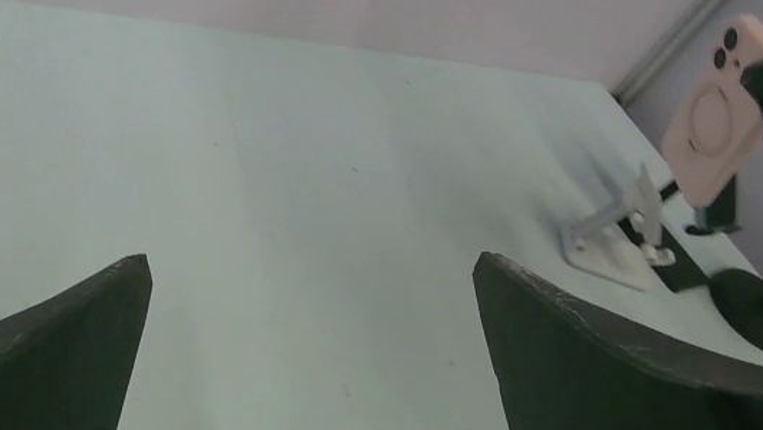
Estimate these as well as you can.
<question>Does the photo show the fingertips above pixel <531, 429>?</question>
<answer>Yes.</answer>
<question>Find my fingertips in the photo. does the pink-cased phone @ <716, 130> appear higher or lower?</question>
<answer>The pink-cased phone @ <716, 130> is higher in the photo.</answer>
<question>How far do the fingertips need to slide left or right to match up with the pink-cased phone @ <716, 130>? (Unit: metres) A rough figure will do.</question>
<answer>0.32 metres right, approximately.</answer>
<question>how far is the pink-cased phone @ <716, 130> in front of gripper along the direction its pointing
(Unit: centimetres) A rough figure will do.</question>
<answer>Around 23 centimetres forward.</answer>
